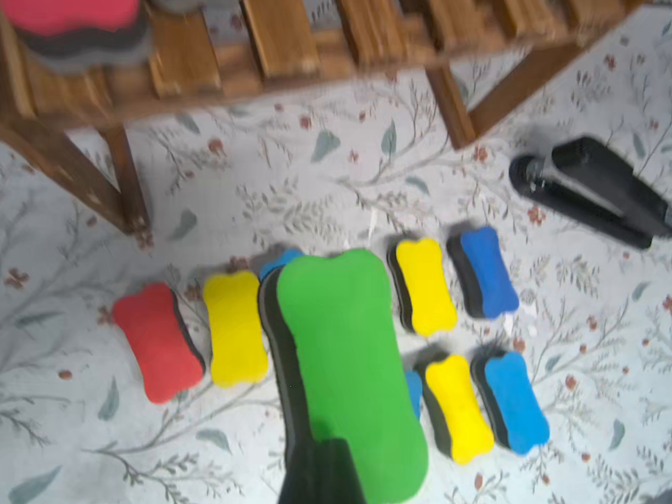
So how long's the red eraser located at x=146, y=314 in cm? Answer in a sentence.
The physical length of the red eraser located at x=146, y=314 comes to roughly 6.5 cm.

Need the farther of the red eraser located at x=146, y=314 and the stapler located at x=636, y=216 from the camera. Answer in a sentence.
Of the red eraser located at x=146, y=314 and the stapler located at x=636, y=216, the one sitting further away is the stapler.

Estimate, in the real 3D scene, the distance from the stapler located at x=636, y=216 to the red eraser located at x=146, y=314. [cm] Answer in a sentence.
The stapler located at x=636, y=216 and the red eraser located at x=146, y=314 sit about 41.1 cm from each other.

